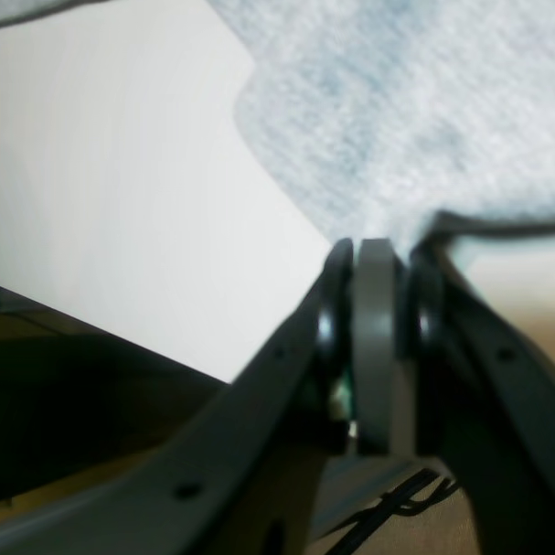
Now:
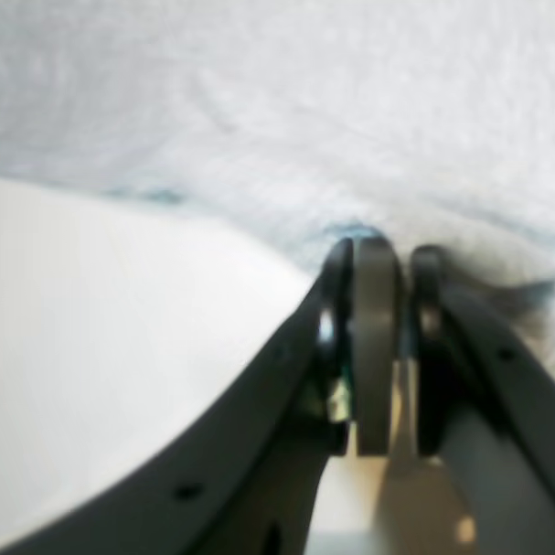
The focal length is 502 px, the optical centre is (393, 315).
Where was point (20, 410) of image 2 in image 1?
[101, 51]
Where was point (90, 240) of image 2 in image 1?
out of view
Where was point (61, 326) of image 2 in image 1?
out of view
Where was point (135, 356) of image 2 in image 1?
out of view
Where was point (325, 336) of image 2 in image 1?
on the gripper
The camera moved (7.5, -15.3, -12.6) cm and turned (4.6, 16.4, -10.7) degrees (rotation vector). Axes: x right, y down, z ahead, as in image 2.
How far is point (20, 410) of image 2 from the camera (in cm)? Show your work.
Match in image 1: (101, 51)
Lens distortion: small
Corrected for the turn = (101, 51) rotated by (-4.6, -16.4, 10.7) degrees = (-46, -24)
Parallax in y = -24 - 410 = -434 px
Pixels from centre = -24 - 315 = -339 px
Depth = (focal length * move down - pixels from centre * move ahead) / parallax = (502 * (-15.3) - (-339) * (-12.6)) / (-434) = (-7680.6 - 4271.4) / (-434) = -11952 / (-434) = 27.5 cm
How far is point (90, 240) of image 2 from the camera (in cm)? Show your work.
Match in image 1: out of view, so can't triangulate
Estimated depth: about 25.7 cm
